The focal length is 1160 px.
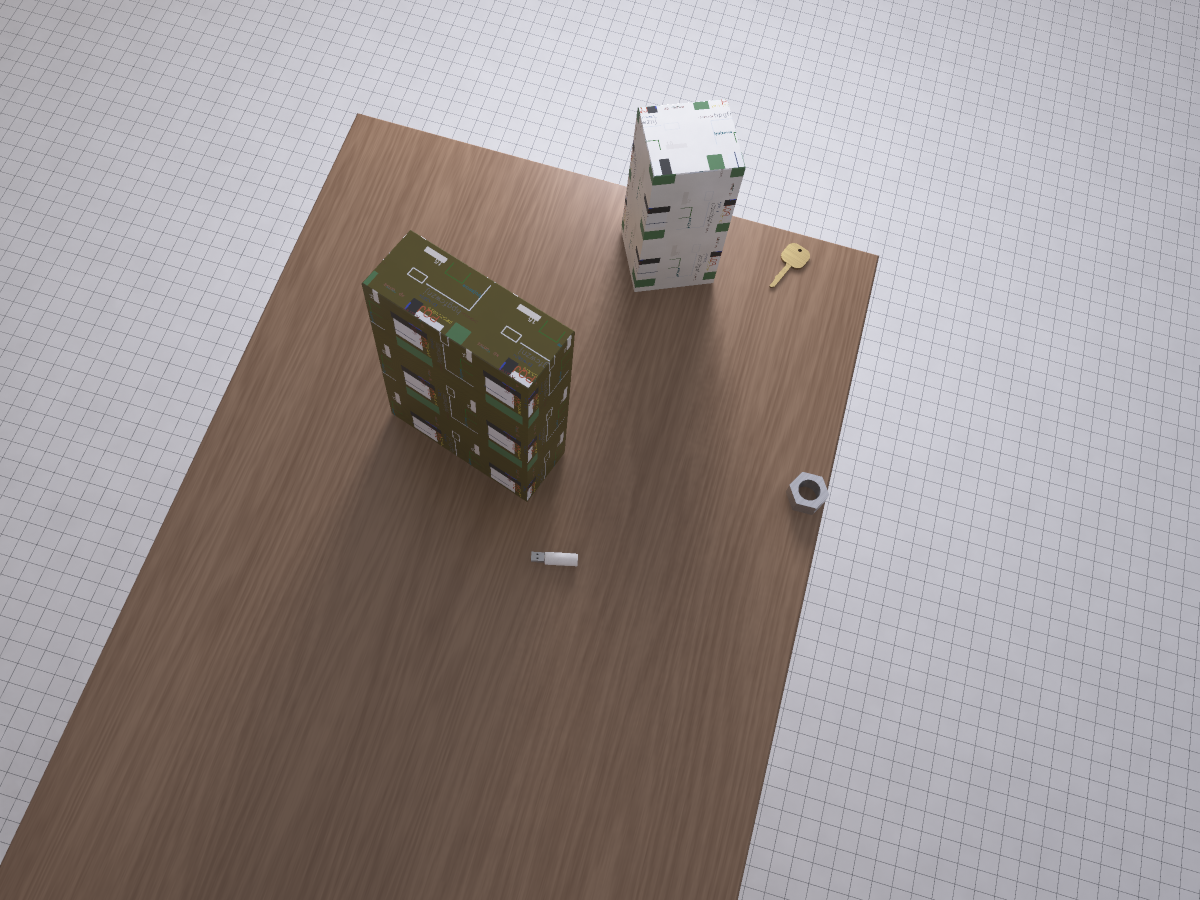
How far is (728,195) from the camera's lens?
101.9cm

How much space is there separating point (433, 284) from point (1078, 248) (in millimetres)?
1535

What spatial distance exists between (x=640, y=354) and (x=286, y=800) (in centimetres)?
50.7

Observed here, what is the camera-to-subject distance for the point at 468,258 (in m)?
1.148

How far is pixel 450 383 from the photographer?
925mm

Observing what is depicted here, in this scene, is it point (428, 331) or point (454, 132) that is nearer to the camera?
point (428, 331)

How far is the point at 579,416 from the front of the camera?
3.560 feet

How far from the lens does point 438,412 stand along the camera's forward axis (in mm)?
996

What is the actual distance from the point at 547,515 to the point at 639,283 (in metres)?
0.252

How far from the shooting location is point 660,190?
995 mm

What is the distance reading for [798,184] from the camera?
2.061 meters

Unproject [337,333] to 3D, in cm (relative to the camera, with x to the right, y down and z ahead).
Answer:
(-24.9, -11.1, 110.5)

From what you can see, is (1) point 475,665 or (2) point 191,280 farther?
(2) point 191,280

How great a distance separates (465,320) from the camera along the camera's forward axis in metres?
0.861

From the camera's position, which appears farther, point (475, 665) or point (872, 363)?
point (872, 363)

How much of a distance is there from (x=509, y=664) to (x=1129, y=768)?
3.683 feet

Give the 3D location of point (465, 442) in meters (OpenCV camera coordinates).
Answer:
(-0.118, -0.007, 1.016)
